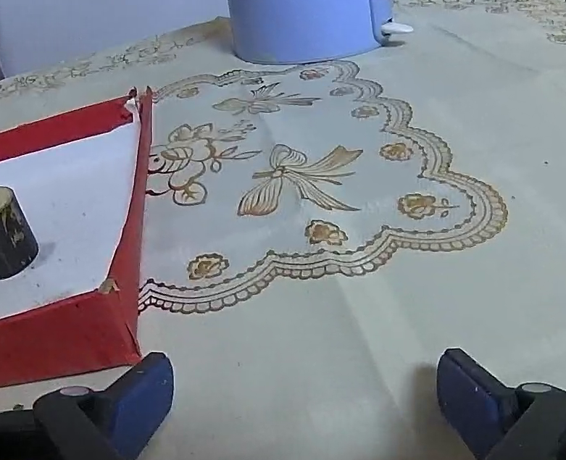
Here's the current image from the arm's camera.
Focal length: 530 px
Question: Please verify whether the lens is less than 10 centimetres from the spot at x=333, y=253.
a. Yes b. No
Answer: b

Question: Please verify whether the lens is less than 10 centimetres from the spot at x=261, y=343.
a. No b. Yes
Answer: a

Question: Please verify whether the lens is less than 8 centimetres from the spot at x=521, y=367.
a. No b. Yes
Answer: a

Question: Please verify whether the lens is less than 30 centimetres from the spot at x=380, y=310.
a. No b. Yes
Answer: b

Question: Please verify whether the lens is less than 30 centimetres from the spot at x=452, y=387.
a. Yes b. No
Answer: a

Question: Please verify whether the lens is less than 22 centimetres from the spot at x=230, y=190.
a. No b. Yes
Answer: a

